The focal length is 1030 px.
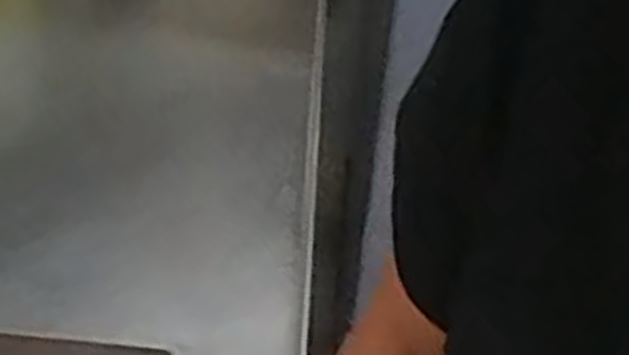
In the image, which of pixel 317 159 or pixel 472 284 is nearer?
pixel 472 284

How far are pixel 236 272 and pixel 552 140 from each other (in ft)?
2.14

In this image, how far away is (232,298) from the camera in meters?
0.90

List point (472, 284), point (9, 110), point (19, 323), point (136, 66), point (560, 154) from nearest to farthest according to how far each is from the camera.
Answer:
point (560, 154) < point (472, 284) < point (19, 323) < point (9, 110) < point (136, 66)

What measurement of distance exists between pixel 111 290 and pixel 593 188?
2.195 ft

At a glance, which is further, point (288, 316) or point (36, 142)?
point (36, 142)

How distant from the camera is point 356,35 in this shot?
3.938ft

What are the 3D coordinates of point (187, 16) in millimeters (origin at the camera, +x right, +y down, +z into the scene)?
(-166, -209, 1326)

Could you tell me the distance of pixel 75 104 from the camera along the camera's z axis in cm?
138.6

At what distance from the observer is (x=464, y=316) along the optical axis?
342 millimetres

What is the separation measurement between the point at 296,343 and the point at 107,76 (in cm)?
69.8

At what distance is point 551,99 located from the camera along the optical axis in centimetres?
30.1

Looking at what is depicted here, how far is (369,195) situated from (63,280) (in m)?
0.31

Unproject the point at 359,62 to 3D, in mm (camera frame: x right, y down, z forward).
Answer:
(51, -132, 1180)

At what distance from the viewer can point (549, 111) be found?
0.993ft

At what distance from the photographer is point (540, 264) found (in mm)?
313

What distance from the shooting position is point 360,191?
1028 mm

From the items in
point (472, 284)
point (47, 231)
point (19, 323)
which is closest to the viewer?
point (472, 284)

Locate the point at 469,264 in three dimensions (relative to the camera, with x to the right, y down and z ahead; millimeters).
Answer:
(50, 28, 335)

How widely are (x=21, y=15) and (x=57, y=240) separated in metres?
0.46

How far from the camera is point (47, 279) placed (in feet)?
2.95

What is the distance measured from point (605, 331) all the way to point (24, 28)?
1131 millimetres

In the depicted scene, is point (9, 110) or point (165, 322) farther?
point (9, 110)
